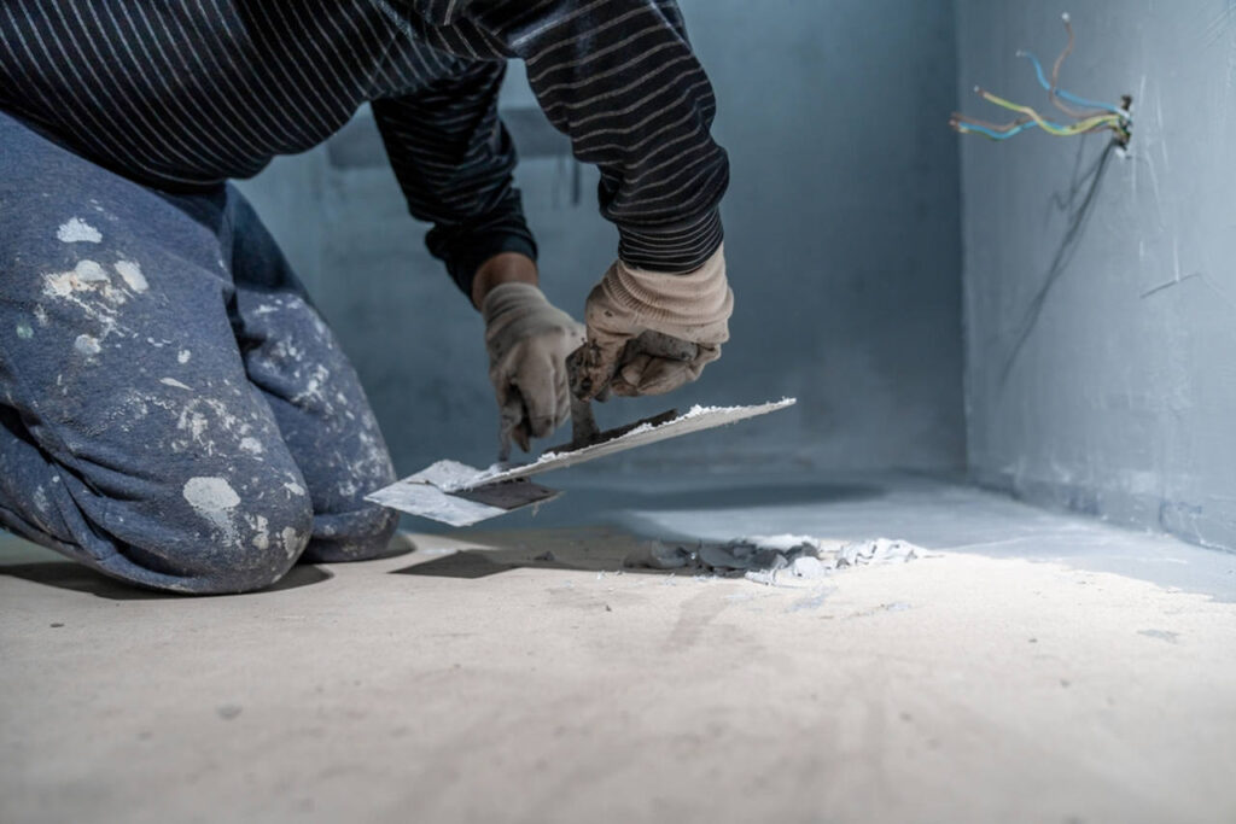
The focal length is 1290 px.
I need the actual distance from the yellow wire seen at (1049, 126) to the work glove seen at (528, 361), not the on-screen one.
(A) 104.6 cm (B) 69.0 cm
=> B
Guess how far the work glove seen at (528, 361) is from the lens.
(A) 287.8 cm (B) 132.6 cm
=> B
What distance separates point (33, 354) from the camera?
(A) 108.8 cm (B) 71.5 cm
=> A
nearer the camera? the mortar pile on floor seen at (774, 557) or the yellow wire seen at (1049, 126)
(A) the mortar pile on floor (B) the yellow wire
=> A
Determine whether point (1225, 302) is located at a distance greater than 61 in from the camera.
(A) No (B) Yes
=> A
